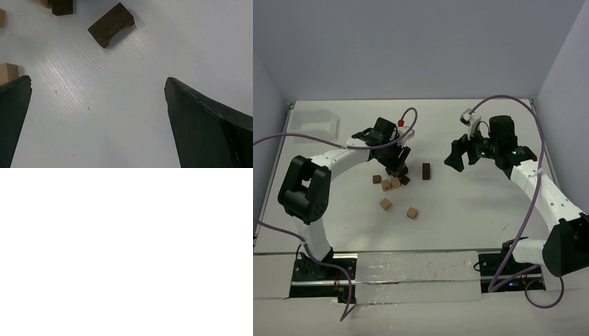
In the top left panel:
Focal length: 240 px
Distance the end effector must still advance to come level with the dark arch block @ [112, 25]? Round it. about 15 cm
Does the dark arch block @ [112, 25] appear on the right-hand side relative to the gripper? yes
